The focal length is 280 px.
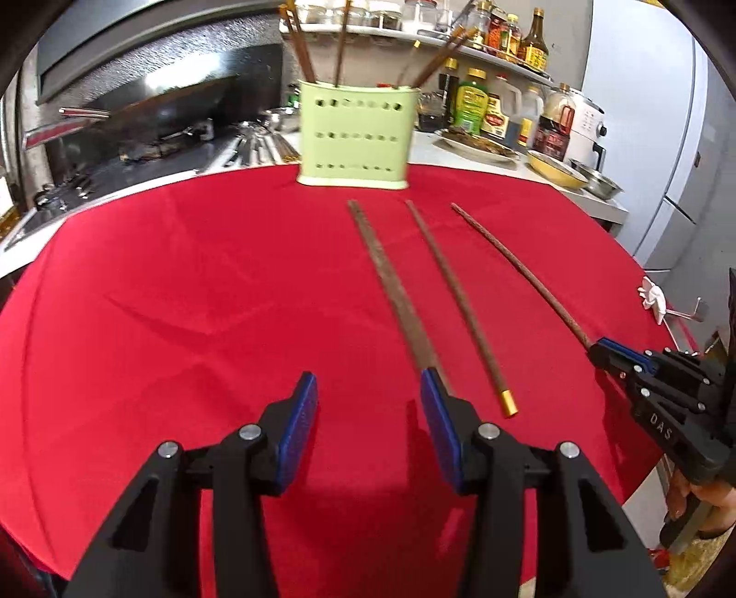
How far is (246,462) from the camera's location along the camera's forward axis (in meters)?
0.062

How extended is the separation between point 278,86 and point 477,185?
61.9 cm

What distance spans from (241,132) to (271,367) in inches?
26.24

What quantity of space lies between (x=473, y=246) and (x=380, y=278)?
0.371ft

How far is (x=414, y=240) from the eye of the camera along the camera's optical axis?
0.833ft

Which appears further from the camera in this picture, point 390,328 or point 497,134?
point 497,134

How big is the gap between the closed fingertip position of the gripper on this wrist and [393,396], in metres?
0.026

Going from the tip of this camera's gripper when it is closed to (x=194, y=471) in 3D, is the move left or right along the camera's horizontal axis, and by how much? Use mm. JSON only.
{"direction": "left", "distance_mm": 48}

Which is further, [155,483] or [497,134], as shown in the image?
[497,134]

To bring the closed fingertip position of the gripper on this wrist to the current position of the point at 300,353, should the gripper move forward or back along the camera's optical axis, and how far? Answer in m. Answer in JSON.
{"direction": "forward", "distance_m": 0.031}

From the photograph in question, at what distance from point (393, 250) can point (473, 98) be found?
75.5 centimetres

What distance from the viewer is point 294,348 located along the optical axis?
164 millimetres

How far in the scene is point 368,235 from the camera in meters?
0.246

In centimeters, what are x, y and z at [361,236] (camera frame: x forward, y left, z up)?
(24.8, 0.5, 6.6)

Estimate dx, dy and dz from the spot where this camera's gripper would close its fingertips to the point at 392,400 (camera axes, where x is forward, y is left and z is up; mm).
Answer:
(16, -14, -14)

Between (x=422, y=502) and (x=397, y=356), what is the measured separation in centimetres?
8.5

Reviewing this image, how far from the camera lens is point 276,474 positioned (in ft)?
0.199

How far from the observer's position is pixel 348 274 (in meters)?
0.213

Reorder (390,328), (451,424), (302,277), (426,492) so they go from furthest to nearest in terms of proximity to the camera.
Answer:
(302,277)
(390,328)
(426,492)
(451,424)

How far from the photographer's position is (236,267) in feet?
0.684

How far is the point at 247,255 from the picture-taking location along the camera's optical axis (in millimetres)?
219

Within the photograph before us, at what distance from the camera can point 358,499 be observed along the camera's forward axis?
0.109m

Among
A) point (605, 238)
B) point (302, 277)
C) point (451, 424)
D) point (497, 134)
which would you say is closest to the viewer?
point (451, 424)

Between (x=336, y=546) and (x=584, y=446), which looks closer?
(x=336, y=546)

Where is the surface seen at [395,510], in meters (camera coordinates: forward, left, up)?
(0.106, -0.013, -0.092)

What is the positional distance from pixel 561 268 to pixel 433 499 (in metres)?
0.272

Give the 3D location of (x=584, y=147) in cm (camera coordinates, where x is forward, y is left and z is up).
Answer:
(60.5, -71.1, 53.3)
